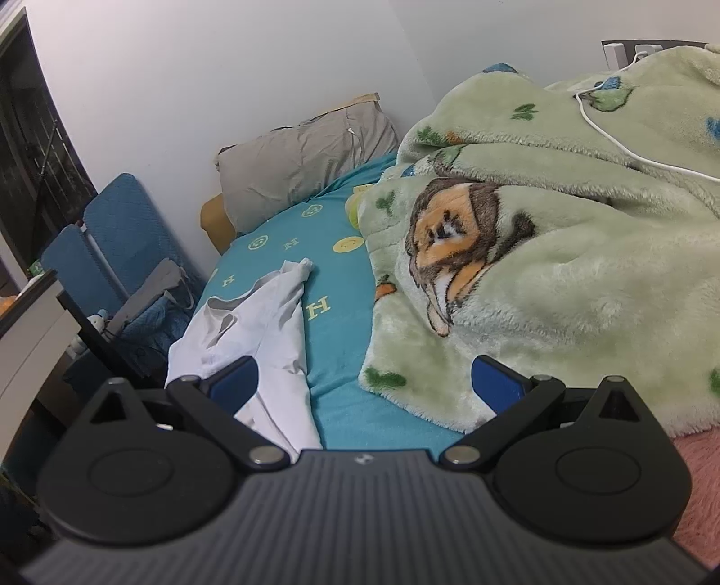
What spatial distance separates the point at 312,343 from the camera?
1.576 ft

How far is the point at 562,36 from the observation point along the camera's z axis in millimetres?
498

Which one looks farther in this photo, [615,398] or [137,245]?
[137,245]

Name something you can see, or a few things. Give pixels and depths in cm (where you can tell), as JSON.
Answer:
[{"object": "white cable", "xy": [630, 153]}, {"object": "fluffy green lion-print blanket", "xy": [562, 270], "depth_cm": 15.9}, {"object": "grey pillow", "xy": [306, 162], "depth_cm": 110.9}]

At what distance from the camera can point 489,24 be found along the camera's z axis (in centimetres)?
69.1

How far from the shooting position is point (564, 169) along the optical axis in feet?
0.788

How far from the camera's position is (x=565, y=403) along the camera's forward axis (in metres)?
0.077

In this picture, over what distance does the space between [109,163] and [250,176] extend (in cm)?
75.3

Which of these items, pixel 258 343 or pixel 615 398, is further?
pixel 258 343

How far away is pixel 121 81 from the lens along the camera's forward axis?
38.40 inches

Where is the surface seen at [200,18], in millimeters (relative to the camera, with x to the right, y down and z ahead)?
(-686, -1072, 951)

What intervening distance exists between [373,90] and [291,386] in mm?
1262

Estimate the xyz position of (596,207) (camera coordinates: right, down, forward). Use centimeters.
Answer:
(16.5, -4.9, 19.5)

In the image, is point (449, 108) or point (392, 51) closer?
point (449, 108)

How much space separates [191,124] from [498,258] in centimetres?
135.9

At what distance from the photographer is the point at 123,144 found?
1.103m

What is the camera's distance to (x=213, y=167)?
1.245 metres

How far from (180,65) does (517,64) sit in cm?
126.0
